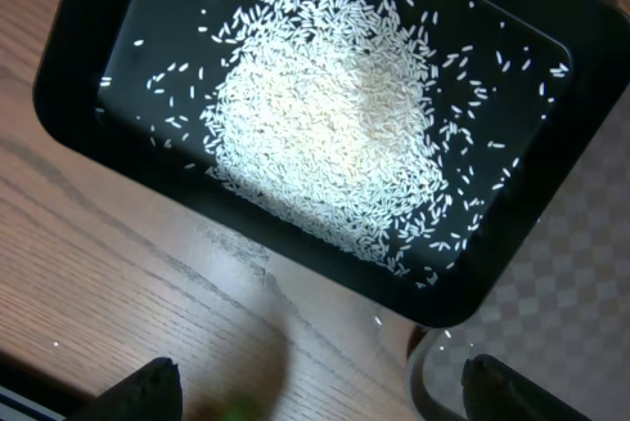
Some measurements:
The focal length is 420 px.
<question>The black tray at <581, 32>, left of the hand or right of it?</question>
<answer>right</answer>
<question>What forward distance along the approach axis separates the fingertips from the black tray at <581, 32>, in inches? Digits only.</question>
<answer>6.9</answer>
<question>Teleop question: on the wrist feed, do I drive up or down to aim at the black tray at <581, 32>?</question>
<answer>up</answer>
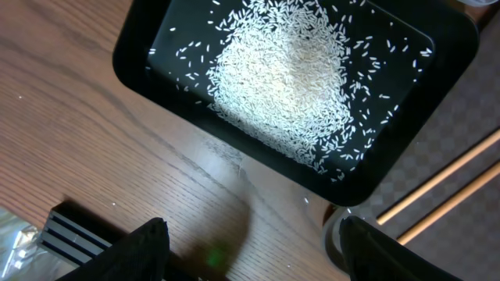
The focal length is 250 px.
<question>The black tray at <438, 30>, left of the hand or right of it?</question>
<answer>right</answer>
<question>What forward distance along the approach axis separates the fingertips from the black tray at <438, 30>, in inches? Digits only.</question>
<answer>6.7</answer>
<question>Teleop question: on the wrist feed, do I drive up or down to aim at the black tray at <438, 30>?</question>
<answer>up</answer>
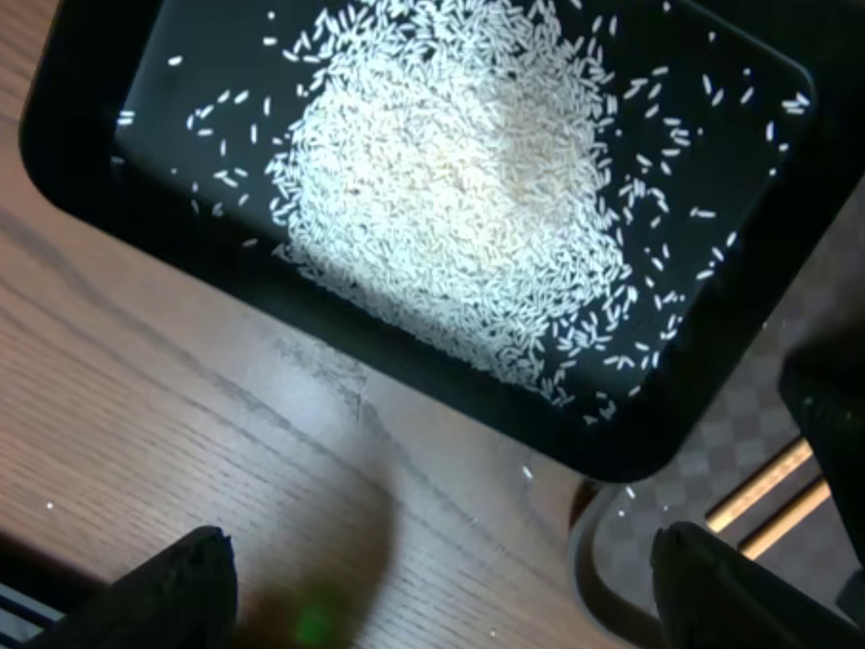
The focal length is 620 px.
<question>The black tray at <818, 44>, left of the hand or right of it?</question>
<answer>right</answer>
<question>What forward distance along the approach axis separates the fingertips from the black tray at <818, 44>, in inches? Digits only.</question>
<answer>7.0</answer>
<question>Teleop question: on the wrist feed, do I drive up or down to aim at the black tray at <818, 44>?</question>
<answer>up</answer>
